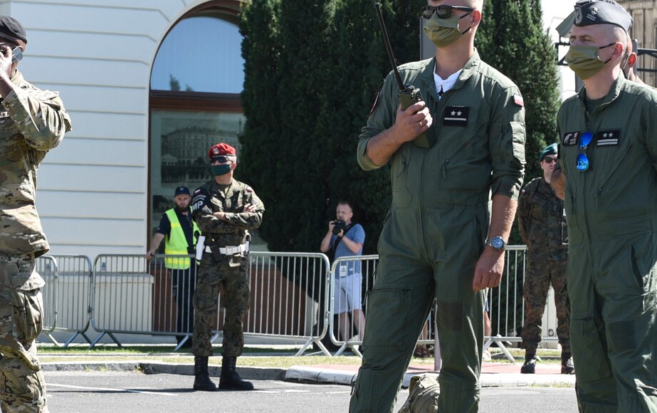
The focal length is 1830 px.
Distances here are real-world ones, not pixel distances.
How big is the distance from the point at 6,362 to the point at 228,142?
19.0 meters

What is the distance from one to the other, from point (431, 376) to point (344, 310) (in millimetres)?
12214

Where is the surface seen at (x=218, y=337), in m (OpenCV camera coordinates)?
(-1.38, 1.63, 22.83)

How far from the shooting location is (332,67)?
24266mm

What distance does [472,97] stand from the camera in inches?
296

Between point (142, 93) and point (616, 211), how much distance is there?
19.3 m

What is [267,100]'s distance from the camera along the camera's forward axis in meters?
24.7

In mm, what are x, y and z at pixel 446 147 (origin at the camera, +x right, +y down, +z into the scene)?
(480, -241, 7438)

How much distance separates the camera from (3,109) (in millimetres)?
8316

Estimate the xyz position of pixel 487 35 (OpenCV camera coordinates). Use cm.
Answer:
(215, -232, 2481)

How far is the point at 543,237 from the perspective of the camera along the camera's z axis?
17.2m

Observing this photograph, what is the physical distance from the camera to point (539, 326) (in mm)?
18814

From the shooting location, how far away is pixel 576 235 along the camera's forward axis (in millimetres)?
7199

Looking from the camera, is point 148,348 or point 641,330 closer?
point 641,330

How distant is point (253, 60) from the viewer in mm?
24994

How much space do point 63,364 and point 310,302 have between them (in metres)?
3.40

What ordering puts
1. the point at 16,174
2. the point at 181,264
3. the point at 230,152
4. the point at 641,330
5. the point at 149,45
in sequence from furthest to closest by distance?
the point at 149,45
the point at 181,264
the point at 230,152
the point at 16,174
the point at 641,330

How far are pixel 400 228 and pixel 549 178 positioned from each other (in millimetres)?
873

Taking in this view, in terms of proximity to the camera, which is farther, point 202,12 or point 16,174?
point 202,12

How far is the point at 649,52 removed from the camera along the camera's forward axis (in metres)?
24.1

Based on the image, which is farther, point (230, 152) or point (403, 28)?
point (403, 28)

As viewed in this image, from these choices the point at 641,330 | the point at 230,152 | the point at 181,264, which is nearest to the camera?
the point at 641,330

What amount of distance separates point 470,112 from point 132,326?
654 inches
